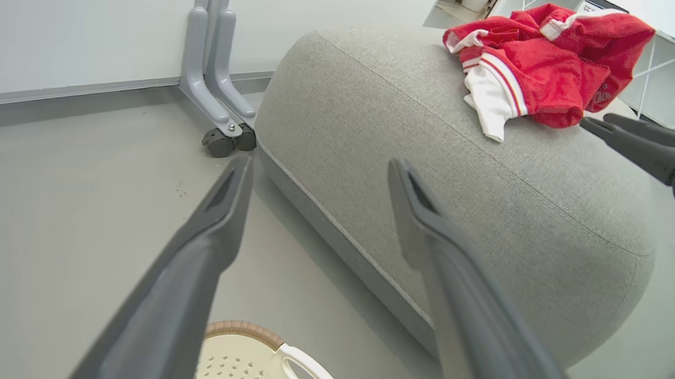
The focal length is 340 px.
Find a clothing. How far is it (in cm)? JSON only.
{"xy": [544, 67], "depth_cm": 39.6}
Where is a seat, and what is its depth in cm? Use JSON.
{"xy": [454, 190], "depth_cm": 38.2}
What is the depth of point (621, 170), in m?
0.40
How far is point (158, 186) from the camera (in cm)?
58.7
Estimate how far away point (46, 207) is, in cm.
48.4
